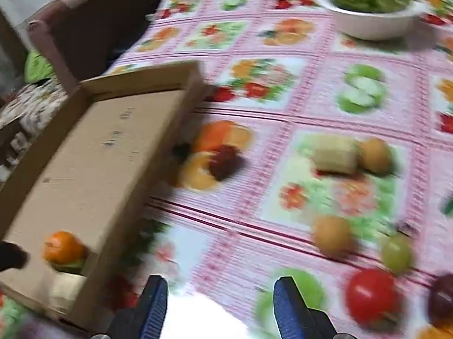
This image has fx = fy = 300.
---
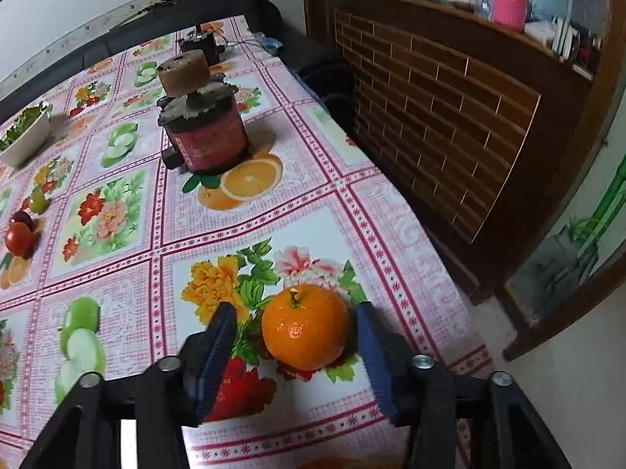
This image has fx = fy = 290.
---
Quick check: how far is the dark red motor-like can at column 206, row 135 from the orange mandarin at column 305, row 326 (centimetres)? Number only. 14.5
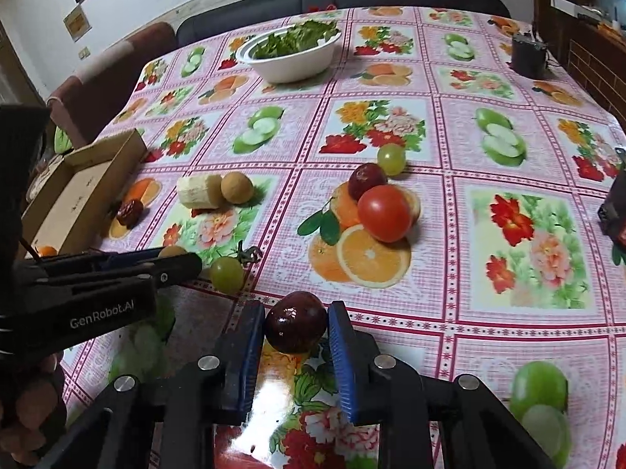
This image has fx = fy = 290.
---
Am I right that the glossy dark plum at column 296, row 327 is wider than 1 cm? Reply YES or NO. YES
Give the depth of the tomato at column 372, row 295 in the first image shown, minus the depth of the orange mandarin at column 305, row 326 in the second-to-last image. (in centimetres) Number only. 3.1
